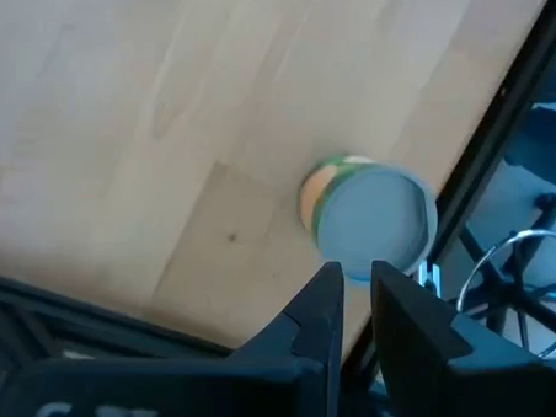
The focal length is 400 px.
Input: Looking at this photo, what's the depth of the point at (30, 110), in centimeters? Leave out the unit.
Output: 22
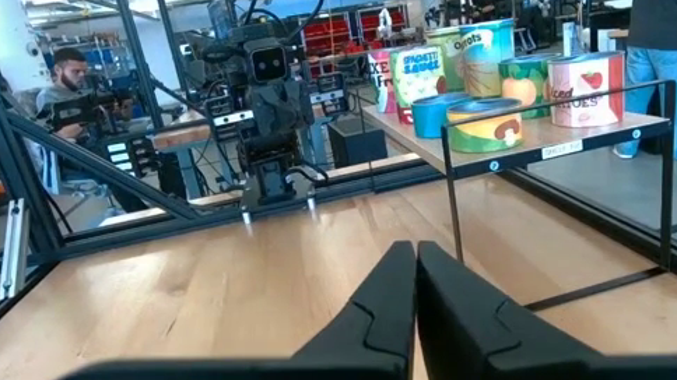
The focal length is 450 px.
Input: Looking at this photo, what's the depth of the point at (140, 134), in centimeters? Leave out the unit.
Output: 212
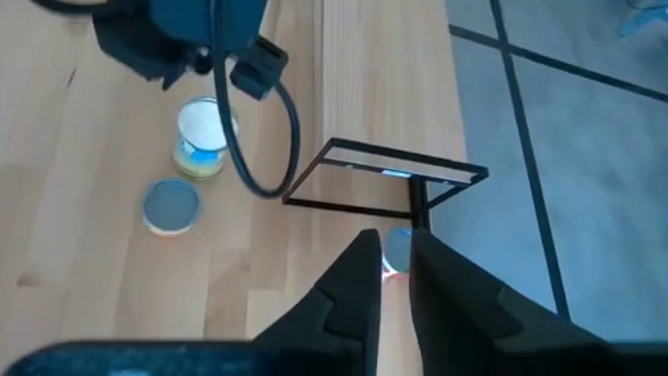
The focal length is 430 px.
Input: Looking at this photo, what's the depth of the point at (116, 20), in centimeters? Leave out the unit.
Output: 27
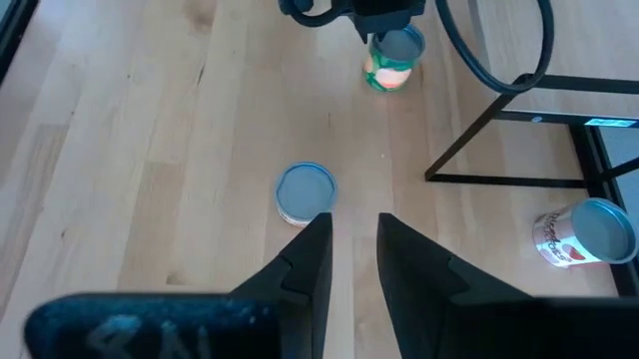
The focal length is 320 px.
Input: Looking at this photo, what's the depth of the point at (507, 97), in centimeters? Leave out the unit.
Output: 23
